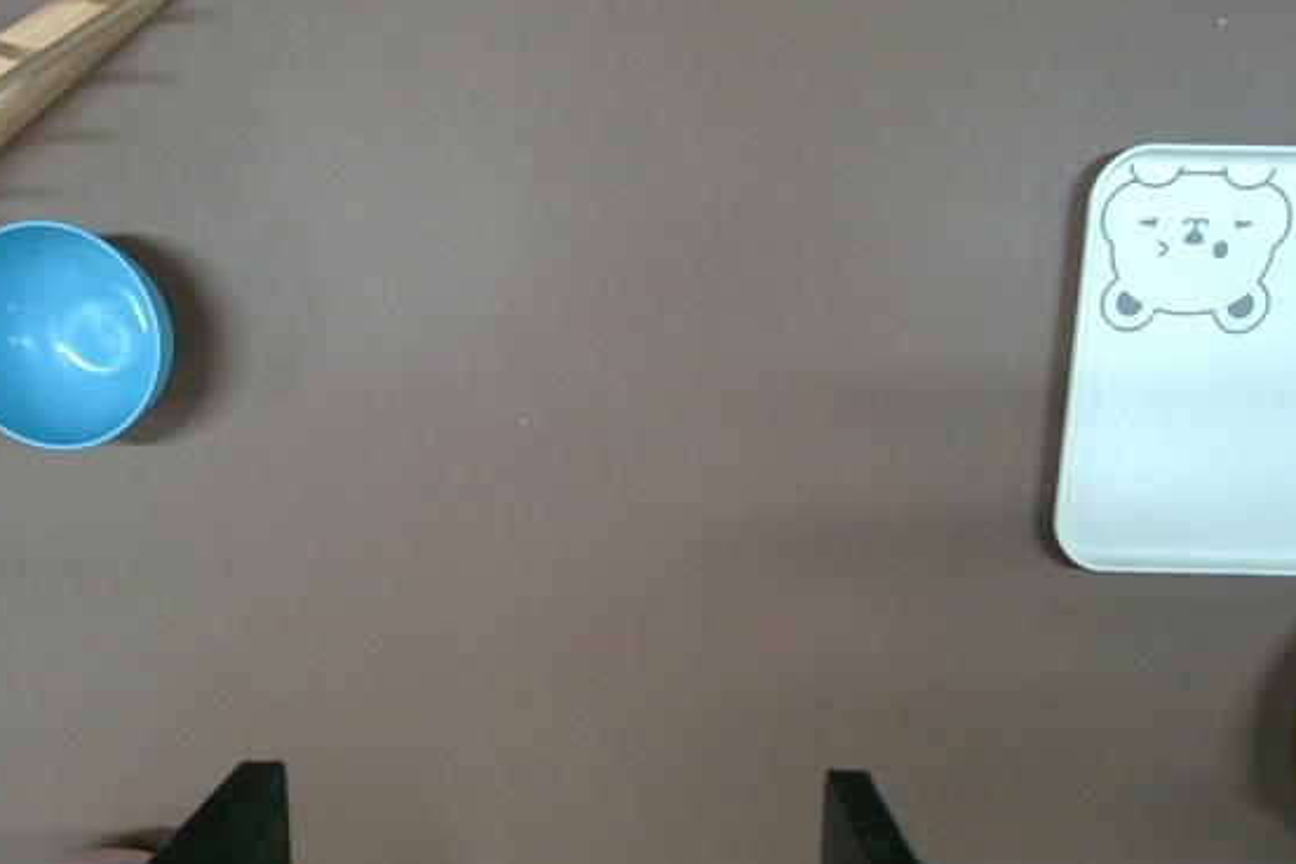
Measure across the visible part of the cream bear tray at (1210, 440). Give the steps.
Actual size ~ 27.0 cm
Opposite edges: (1206, 146), (1206, 571)
Size in pixels = 571 - 146 = 425 px
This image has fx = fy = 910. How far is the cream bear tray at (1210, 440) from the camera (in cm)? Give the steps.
Distance = focal length * actual size / size in pixels = 910 * 27.0 / 425 = 57.8 cm
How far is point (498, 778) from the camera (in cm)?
63.7
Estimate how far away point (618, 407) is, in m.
0.59
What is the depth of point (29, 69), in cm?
52.8
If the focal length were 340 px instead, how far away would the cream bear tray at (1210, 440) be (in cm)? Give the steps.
Distance = focal length * actual size / size in pixels = 340 * 27.0 / 425 = 21.6 cm
